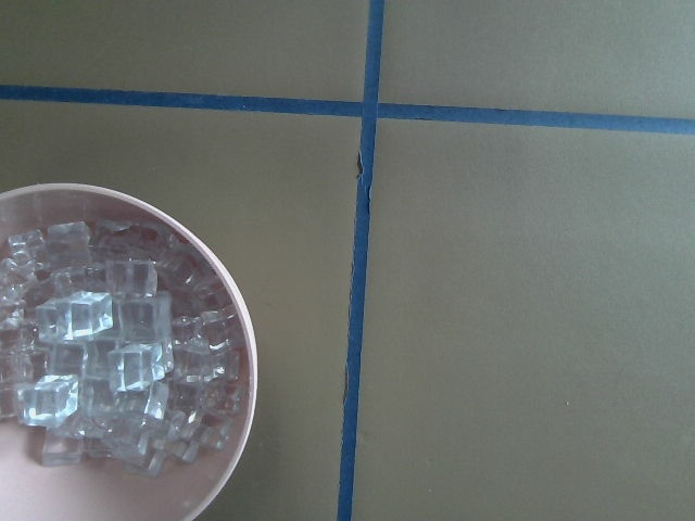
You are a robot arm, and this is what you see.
[INFO] sensor-to-spot at pixel 219,56 distance: 351 millimetres
[INFO] depth of the spot at pixel 178,150: 355 millimetres
[INFO] the spot at pixel 566,442 depth (from camera): 358 millimetres
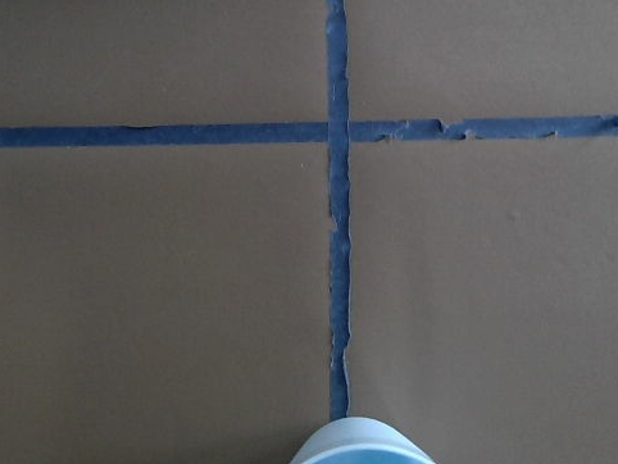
[INFO] sensor-to-spot at pixel 500,213 distance: 273 millimetres
[INFO] depth of the spot at pixel 505,109: 277 millimetres
[INFO] the spot at pixel 264,367 depth (from camera): 274 millimetres
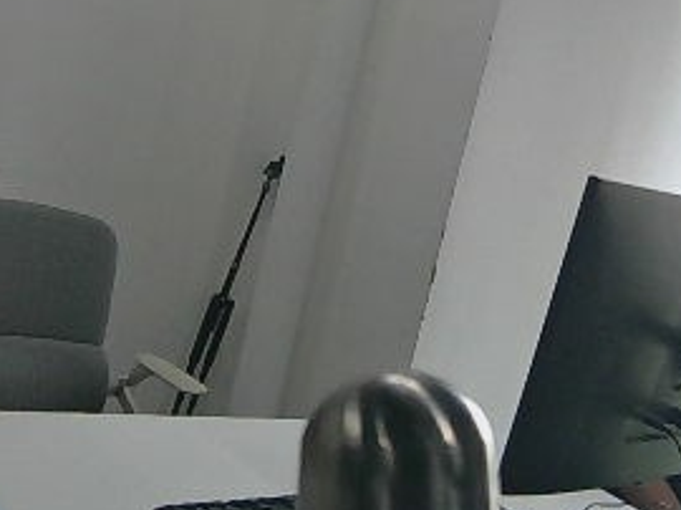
[INFO] sensor-to-spot at pixel 399,102 distance: 2623 millimetres
[INFO] depth of the spot at pixel 510,256: 2648 millimetres
[INFO] the spot at pixel 629,289 depth (from camera): 1174 millimetres
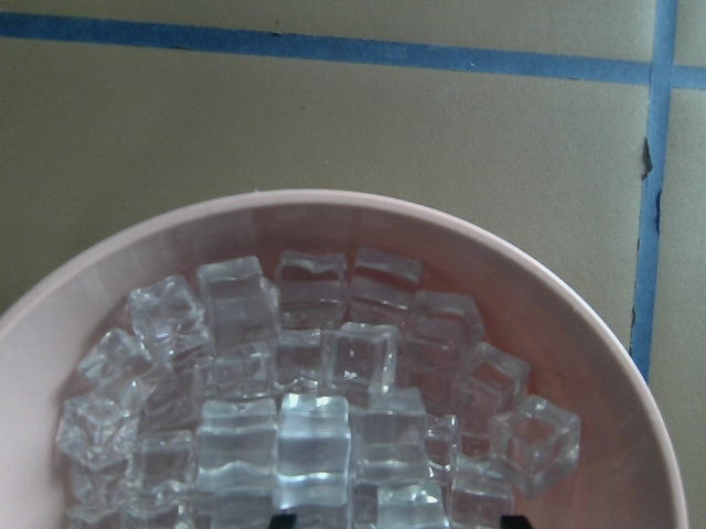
[INFO] sensor-to-spot at pixel 109,455 distance: 171 millimetres
[INFO] depth of the spot at pixel 287,55: 217 millimetres
[INFO] the spot at pixel 621,53 depth (from camera): 229 millimetres
